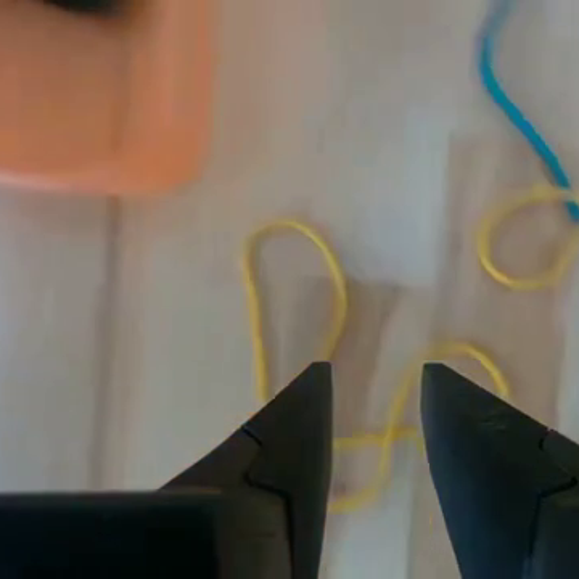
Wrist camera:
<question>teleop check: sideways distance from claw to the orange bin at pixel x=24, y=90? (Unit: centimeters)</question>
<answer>left 10 cm</answer>
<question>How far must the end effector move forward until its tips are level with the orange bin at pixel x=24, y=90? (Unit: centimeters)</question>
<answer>7 cm</answer>
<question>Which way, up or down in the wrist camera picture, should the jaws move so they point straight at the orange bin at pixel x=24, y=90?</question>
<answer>up</answer>
